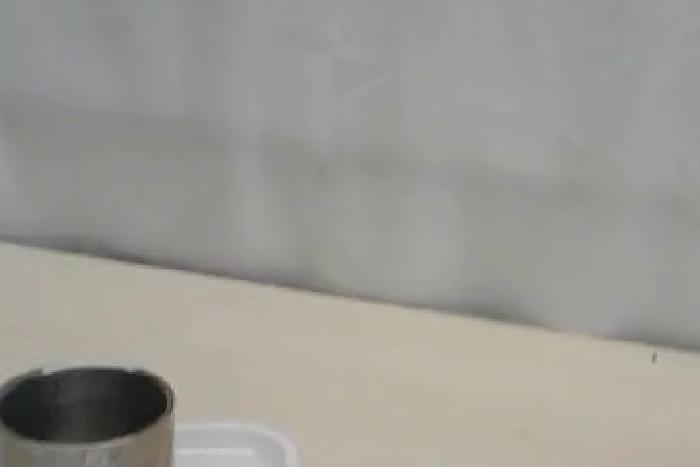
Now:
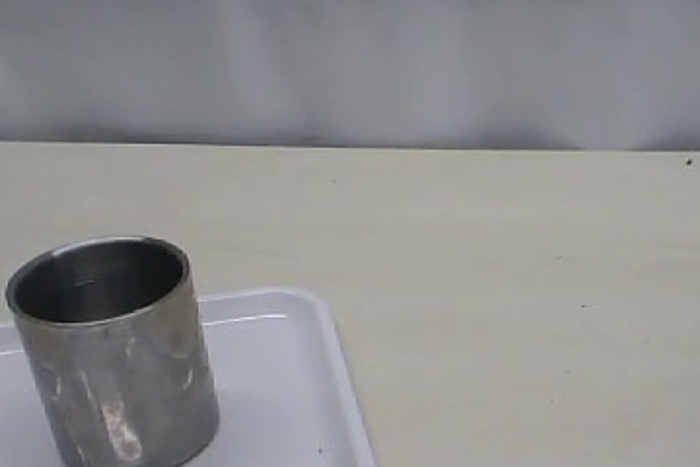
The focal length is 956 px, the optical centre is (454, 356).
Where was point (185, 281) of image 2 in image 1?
[167, 415]
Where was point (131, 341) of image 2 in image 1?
[102, 466]
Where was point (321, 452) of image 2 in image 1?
out of view
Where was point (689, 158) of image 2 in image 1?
[655, 353]
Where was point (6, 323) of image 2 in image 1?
out of view
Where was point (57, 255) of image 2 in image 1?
[46, 374]
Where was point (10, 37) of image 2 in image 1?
[28, 148]
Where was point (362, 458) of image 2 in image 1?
out of view
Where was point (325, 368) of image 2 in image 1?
out of view
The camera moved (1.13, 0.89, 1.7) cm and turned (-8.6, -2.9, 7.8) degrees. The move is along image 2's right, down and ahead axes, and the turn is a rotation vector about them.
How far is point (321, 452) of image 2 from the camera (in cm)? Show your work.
Match in image 1: out of view, so can't triangulate
Estimated depth ≈ 43.4 cm
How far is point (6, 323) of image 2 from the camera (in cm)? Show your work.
Match in image 1: out of view, so can't triangulate
Estimated depth ≈ 50.6 cm
